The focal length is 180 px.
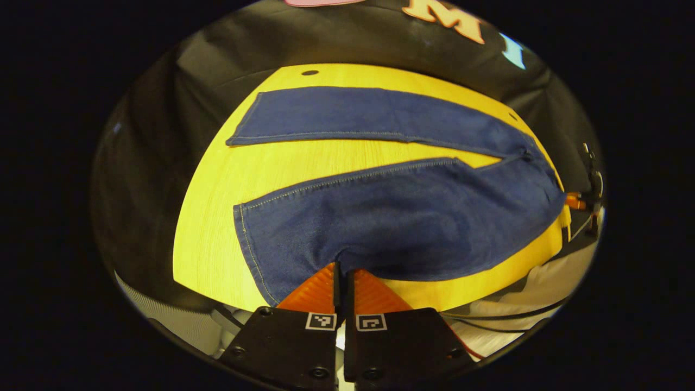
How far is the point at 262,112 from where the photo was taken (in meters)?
0.296

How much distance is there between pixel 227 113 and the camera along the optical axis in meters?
0.525

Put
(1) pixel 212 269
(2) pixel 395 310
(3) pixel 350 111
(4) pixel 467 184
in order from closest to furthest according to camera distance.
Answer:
(2) pixel 395 310
(1) pixel 212 269
(4) pixel 467 184
(3) pixel 350 111

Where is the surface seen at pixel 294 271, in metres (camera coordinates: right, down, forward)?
(-0.052, 0.080, 0.152)

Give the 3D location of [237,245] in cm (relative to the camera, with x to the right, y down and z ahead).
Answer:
(-13.1, 6.3, 17.1)

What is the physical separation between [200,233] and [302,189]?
6.63 inches

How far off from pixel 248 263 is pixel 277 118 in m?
0.287

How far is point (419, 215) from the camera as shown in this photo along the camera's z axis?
18.7cm

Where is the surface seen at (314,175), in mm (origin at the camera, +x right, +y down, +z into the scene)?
(-42, -34, 218)

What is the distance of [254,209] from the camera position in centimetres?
18.7

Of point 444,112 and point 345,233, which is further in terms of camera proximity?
point 444,112

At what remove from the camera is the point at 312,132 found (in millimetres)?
262

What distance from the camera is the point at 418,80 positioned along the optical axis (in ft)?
1.407

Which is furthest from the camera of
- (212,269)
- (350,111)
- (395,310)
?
(350,111)

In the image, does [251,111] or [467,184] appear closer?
[467,184]

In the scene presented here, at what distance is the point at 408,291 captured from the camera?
15.1cm

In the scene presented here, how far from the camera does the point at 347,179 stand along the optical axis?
206mm

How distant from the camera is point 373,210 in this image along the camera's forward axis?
0.620ft

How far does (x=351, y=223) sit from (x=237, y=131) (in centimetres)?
29.6

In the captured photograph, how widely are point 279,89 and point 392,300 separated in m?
0.502

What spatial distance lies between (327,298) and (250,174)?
0.215m

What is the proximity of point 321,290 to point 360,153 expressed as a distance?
205mm

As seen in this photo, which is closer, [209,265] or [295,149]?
[209,265]
